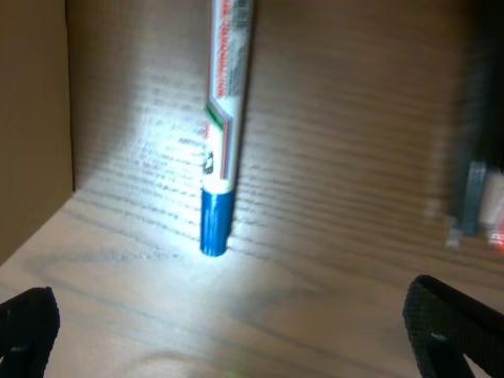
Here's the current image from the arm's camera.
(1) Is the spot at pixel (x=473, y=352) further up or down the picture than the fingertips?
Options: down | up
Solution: down
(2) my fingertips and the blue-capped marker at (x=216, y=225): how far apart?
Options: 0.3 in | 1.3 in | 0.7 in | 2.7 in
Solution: 2.7 in
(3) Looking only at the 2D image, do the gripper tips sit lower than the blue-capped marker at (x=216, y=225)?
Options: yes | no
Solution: yes
